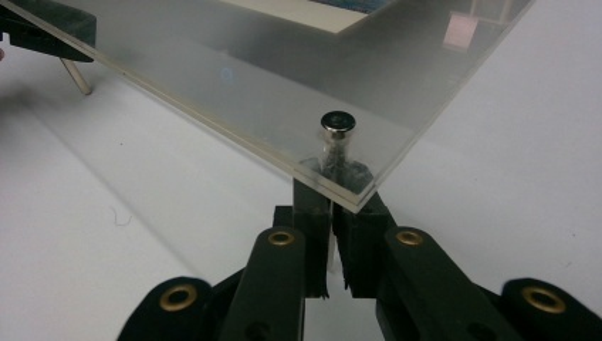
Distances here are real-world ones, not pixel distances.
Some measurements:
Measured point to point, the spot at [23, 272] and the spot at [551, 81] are 11.1 in apart.
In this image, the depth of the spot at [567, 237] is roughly 4.6 in.
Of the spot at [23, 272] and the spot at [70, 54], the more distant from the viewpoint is the spot at [70, 54].
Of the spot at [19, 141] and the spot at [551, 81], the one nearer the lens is the spot at [551, 81].
